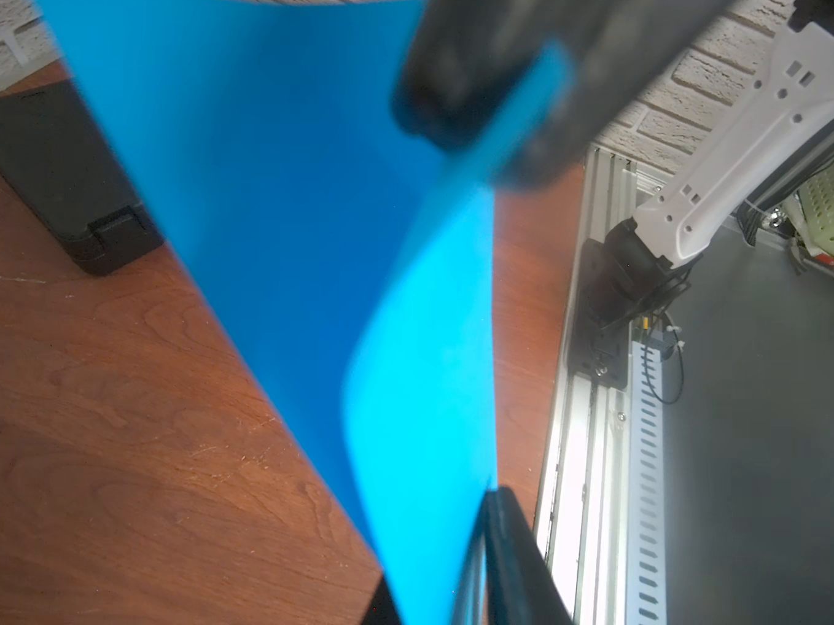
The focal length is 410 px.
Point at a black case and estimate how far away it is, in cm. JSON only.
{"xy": [53, 169], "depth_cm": 37.2}
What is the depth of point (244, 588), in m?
0.304
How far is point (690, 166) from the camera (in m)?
0.378
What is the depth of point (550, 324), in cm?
50.5
